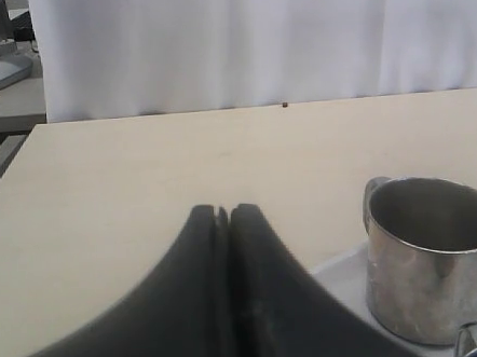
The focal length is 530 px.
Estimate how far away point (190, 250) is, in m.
0.092
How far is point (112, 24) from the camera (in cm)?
65.6
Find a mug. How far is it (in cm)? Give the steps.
Location: (434, 230)
Endpoints: (431, 344), (435, 178)
Apparent size = √((435 − 431)² + (344 − 178)²) = 166 px
Real size ≈ 10.9 cm
Distance from the camera = focal length × real size / apparent size = 530 × 10.9 / 166 = 34.8 cm
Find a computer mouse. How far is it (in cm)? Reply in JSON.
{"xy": [10, 69], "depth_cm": 95.8}
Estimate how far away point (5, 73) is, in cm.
93.7
